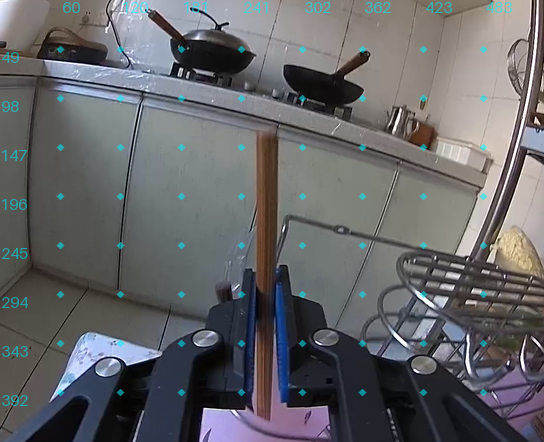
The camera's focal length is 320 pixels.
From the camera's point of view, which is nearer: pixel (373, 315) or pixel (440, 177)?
pixel (440, 177)

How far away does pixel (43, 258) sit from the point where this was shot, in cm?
93.4 centimeters

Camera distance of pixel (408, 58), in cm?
129.9 centimeters

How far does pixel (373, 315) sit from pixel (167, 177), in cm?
87.0 centimeters

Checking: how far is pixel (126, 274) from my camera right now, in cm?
97.4 centimeters

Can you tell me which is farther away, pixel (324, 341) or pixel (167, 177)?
pixel (167, 177)

